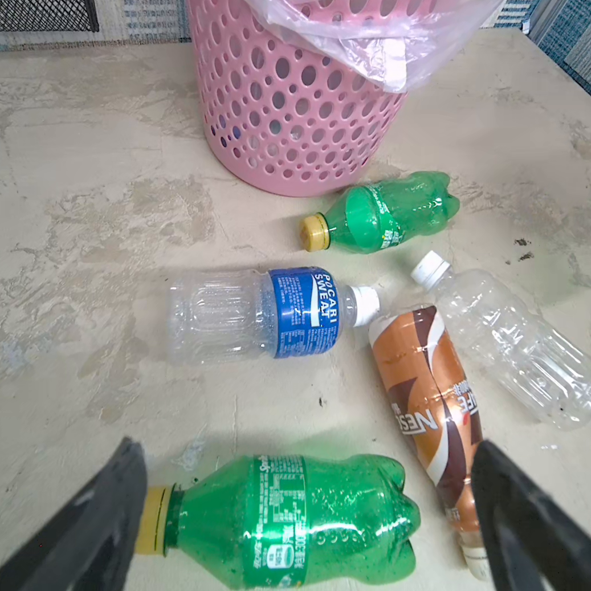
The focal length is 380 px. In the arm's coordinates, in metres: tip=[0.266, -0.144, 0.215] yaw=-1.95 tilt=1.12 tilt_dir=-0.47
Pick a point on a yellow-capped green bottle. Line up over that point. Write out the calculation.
Yellow-capped green bottle: pixel (380, 214)
Where the gripper would land: (257, 508)
Gap right in the picture ~ 0.093 m
Gap up in the picture ~ 0.203 m
Picture right, in the arm's axes = (cos(yaw), sin(yaw)) = (cos(-1.95), sin(-1.95)) = (-0.370, -0.929)
Picture up, in the arm's axes = (-sin(yaw), cos(yaw)) = (0.929, -0.370)
Move = gap right * picture right + gap up * picture up = 0.093 * (-0.370, -0.929) + 0.203 * (0.929, -0.370) = (0.154, -0.162) m
Goal = tip + move = (0.266, -0.144) + (0.154, -0.162) = (0.420, -0.306) m
Length of the move = sqrt(0.154**2 + (-0.162)**2) = 0.224 m
Lined up before the move (within 0.02 m)? 0.224 >= 0.02, so no
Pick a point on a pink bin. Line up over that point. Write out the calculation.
Pink bin: pixel (297, 118)
Where the gripper would land: (257, 508)
Gap right in the picture ~ 0.010 m
Gap up in the picture ~ 0.240 m
Picture right, in the arm's axes = (cos(yaw), sin(yaw)) = (cos(-1.95), sin(-1.95)) = (-0.370, -0.929)
Picture up, in the arm's axes = (-sin(yaw), cos(yaw)) = (0.929, -0.370)
Move = gap right * picture right + gap up * picture up = 0.010 * (-0.370, -0.929) + 0.240 * (0.929, -0.370) = (0.219, -0.098) m
Goal = tip + move = (0.266, -0.144) + (0.219, -0.098) = (0.485, -0.242) m
Length of the move = sqrt(0.219**2 + (-0.098)**2) = 0.240 m
Lined up before the move (within 0.02 m)? 0.240 >= 0.02, so no
